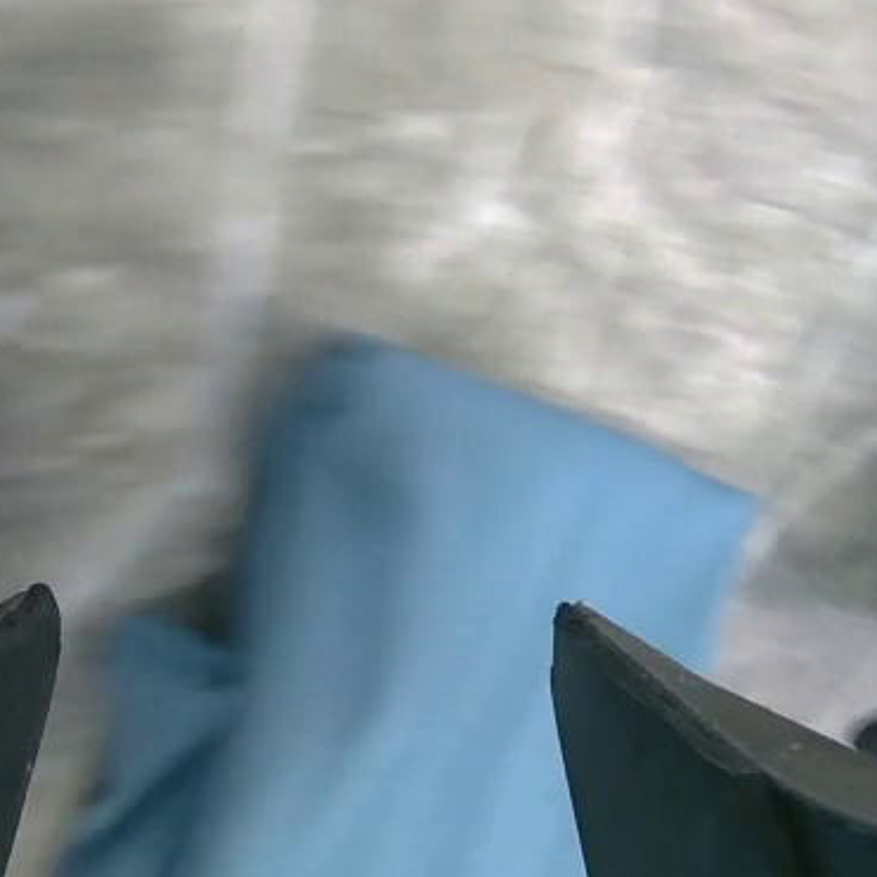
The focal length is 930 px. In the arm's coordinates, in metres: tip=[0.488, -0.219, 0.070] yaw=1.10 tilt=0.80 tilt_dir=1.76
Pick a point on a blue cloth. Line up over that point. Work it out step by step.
Blue cloth: pixel (325, 847)
Going straight down, the gripper lands at: (149, 513)
Offset right in the picture ≈ 0.022 m
Offset up in the picture ≈ -0.079 m
Picture right, in the arm's axes = (cos(yaw), sin(yaw)) = (cos(1.10), sin(1.10)) = (0.454, 0.891)
Picture up, in the arm's axes = (-sin(yaw), cos(yaw)) = (-0.891, 0.454)
Move = offset right · picture right + offset up · picture up = 0.022 · (0.454, 0.891) + (-0.079) · (-0.891, 0.454) = (0.080, -0.016) m
Target = tip + move = (0.488, -0.219) + (0.080, -0.016) = (0.568, -0.235) m
Distance to move = √(0.080² + (-0.016)²) = 0.082 m
Lined up before moving (within 0.02 m)? 0.082 ≥ 0.02, so no
